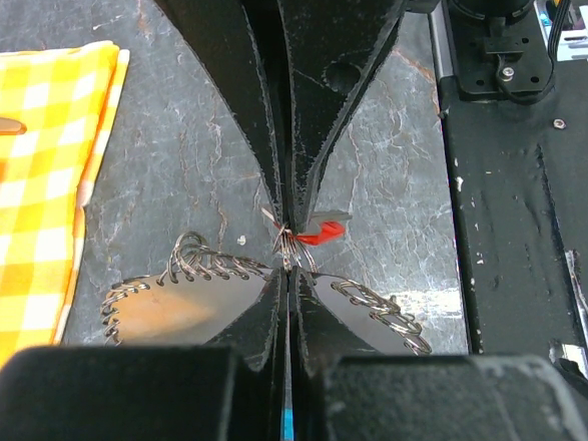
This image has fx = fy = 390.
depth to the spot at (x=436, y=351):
24.1 cm.
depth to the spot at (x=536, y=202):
26.9 cm.
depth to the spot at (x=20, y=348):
26.4 cm.
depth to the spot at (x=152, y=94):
35.0 cm.
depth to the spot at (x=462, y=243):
26.6 cm.
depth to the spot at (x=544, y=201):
26.8 cm.
